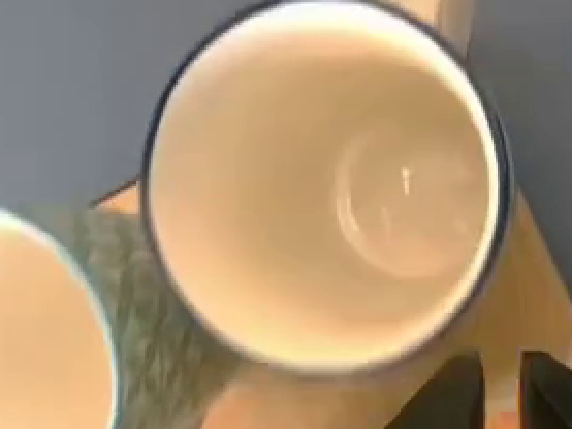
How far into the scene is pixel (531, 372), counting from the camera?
89 mm
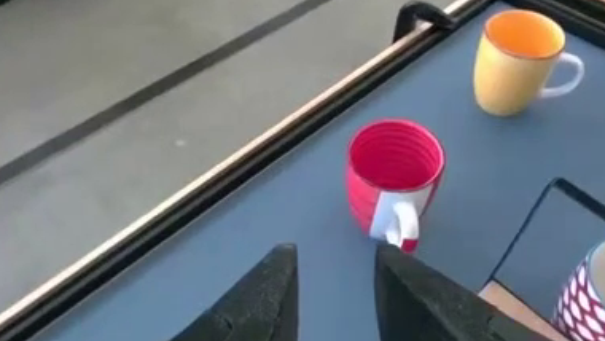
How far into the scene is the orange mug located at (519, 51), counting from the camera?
600 mm
